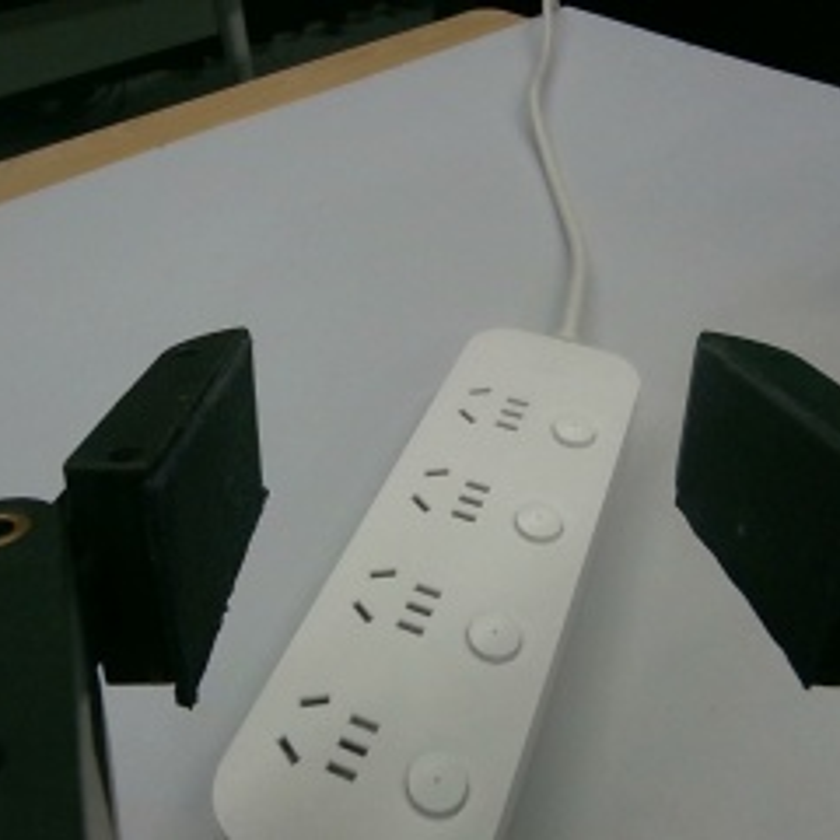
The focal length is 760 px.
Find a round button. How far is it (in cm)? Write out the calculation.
Position in the image: (435, 775)
Opposite edges: (407, 785), (467, 785)
Size in the image = 467 - 407 = 60 px
Physical size ≈ 1.4 cm
Depth = focal length * physical size / size in the image = 760 * 1.4 / 60 = 17.7 cm
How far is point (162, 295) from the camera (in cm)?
37.8
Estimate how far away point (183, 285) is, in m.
0.383
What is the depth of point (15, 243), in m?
0.415
